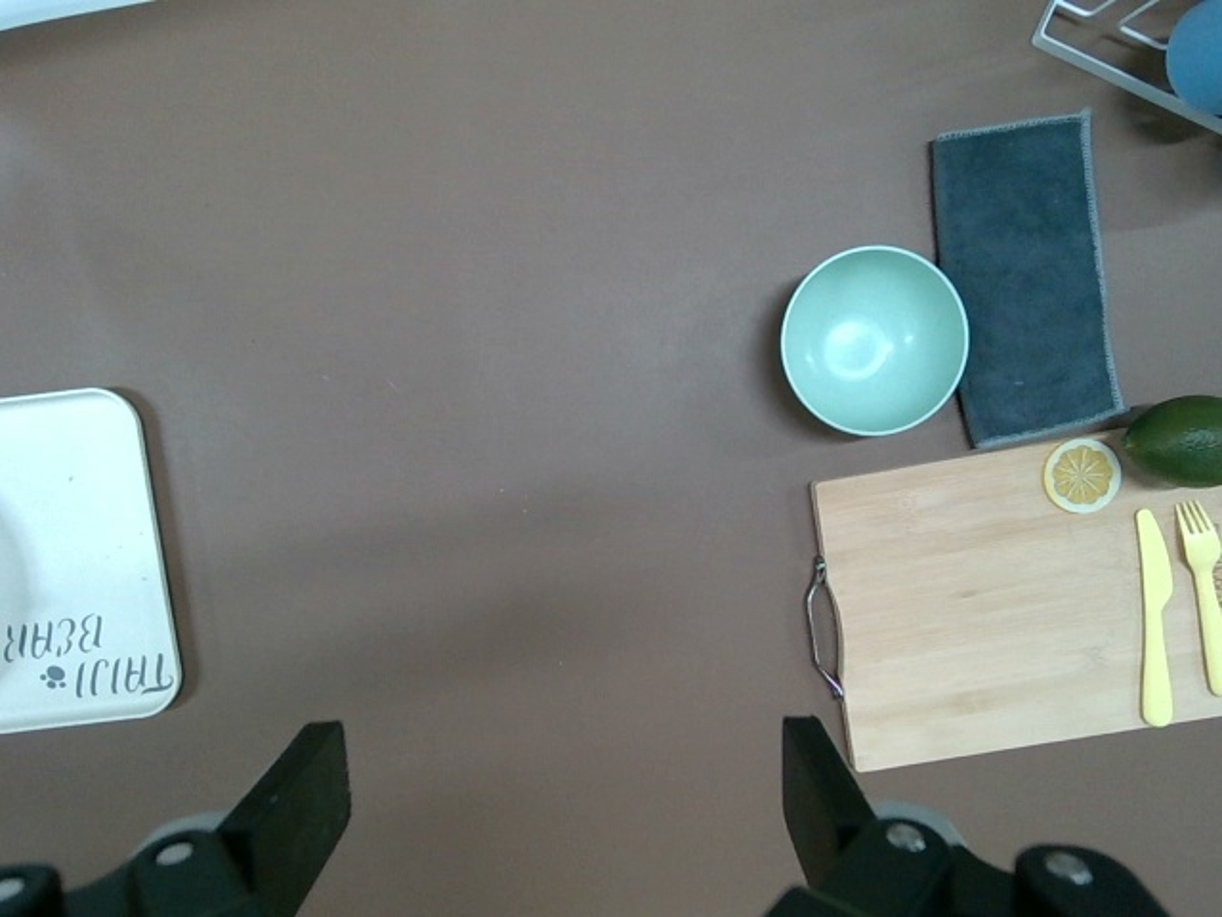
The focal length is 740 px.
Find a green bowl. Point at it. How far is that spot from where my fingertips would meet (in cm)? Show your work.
Where the fingertips would meet: at (566, 730), depth ≈ 16.4 cm
Green bowl: at (875, 319), depth ≈ 56.1 cm
Ahead = object depth - fingertip depth = 56.1 - 16.4 = 39.7 cm
Right of the fingertips ≈ 20.9 cm
Down from the fingertips ≈ -16.7 cm
Total distance = √(ahead² + right² + down²) = √(39.7² + 20.9² + (-16.7)²) = 47.9 cm
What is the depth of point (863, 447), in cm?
58.0
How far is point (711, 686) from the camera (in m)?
0.59
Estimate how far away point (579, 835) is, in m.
0.60
